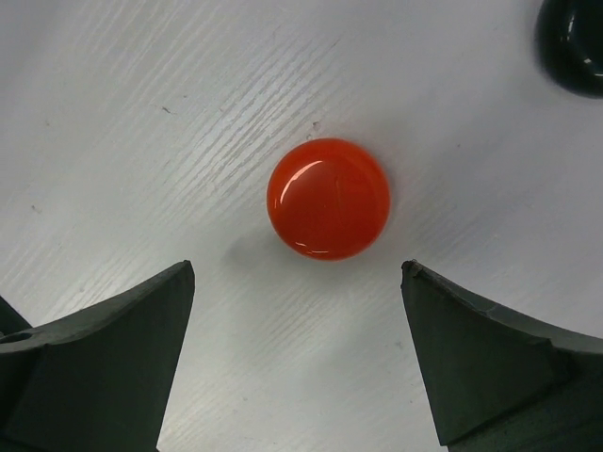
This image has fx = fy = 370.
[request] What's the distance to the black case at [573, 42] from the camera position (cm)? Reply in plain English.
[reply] Estimated at 11.5 cm.
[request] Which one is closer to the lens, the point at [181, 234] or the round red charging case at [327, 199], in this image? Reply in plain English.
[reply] The round red charging case at [327, 199], I think.
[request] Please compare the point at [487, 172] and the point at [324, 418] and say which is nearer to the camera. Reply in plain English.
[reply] That's the point at [487, 172].
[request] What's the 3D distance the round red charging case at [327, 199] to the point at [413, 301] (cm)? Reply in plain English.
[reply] Approximately 4.9 cm.
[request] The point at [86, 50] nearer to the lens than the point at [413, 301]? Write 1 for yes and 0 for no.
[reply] 0
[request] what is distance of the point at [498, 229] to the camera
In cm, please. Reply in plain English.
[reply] 14.9 cm or so.
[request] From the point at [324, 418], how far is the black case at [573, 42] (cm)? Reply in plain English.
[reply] They're about 18.6 cm apart.
